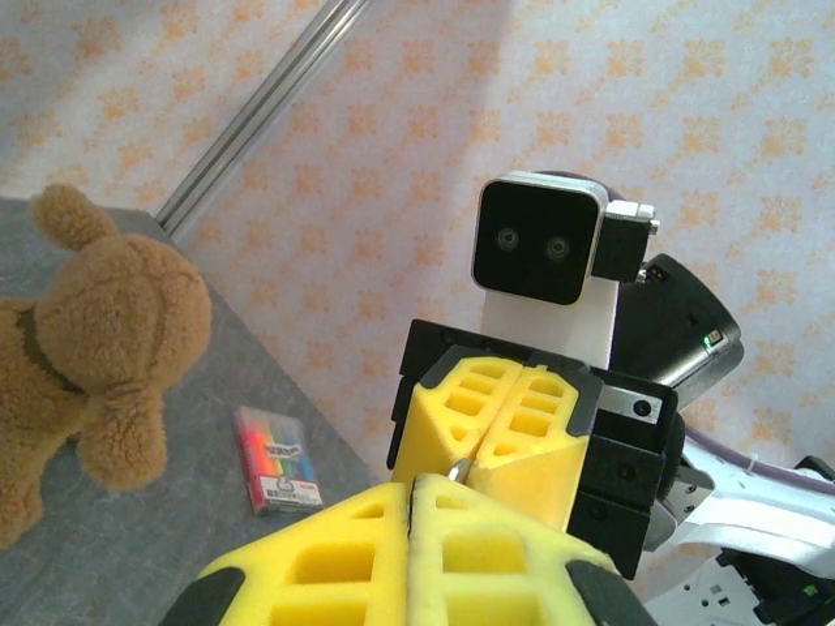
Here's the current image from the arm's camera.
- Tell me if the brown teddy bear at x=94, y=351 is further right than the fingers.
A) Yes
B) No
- B) No
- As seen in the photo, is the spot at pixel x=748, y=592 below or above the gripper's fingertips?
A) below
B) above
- A) below
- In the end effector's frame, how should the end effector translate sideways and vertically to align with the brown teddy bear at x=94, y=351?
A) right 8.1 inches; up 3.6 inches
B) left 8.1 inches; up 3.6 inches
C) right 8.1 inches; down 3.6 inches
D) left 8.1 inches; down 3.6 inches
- D) left 8.1 inches; down 3.6 inches
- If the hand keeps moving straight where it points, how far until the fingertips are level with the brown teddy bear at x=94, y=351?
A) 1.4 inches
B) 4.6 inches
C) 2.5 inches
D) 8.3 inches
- D) 8.3 inches
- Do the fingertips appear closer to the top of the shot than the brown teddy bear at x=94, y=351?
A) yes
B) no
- B) no
